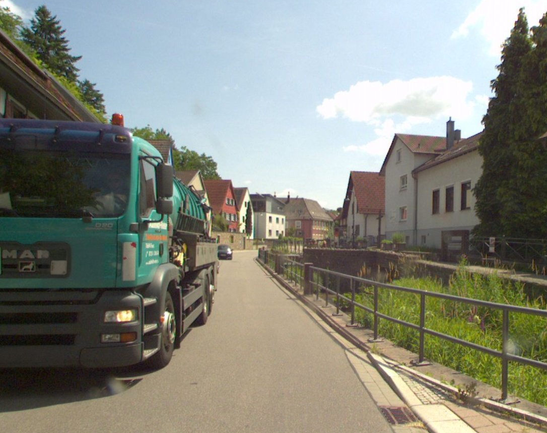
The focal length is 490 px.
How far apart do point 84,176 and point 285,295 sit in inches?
445

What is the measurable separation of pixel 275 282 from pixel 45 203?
1819 centimetres

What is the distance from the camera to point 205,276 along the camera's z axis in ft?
35.6

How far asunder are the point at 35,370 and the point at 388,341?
510cm

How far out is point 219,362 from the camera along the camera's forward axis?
7034 millimetres

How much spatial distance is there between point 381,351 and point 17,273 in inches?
191

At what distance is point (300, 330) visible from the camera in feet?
32.0

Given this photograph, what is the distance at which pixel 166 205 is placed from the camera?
6.23 m

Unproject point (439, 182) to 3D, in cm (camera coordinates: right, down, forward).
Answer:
(1227, -240, 3445)

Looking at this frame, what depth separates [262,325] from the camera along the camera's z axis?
10564 millimetres

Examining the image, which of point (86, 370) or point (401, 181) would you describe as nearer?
point (86, 370)

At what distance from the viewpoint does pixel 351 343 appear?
820 centimetres

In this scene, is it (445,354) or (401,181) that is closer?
(445,354)

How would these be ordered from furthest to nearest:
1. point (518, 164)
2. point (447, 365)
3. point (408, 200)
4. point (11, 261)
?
point (408, 200) > point (518, 164) > point (447, 365) > point (11, 261)

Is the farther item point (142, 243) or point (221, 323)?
point (221, 323)

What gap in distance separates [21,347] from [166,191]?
241cm

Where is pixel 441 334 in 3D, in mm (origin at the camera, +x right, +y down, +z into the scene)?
(2207, 1510, 6002)

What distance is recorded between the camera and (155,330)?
644 centimetres

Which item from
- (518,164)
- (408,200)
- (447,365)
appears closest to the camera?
(447,365)

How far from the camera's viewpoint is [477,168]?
28.6 meters

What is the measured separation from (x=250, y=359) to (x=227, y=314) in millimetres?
5313

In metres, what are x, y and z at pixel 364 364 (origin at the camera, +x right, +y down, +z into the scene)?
(1.32, 2.05, 6.61)

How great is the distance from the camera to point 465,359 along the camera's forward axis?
20.8ft
